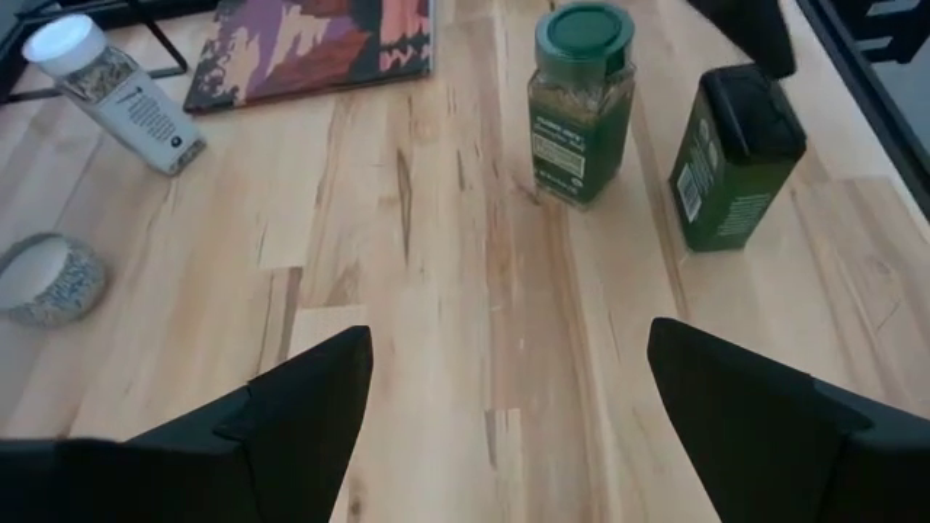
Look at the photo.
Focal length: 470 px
(1) gripper pushed 20 centimetres where it points... still short of the black lid near (x=734, y=150)? (yes/no)
Solution: no
(2) vertical offset, wrist-cam image, gripper line to the black lid near (x=734, y=150)
Solution: up by 3.3 centimetres
(3) For the black lid near (x=734, y=150), what's the left/right correction for the gripper?
Solution: right by 10.5 centimetres
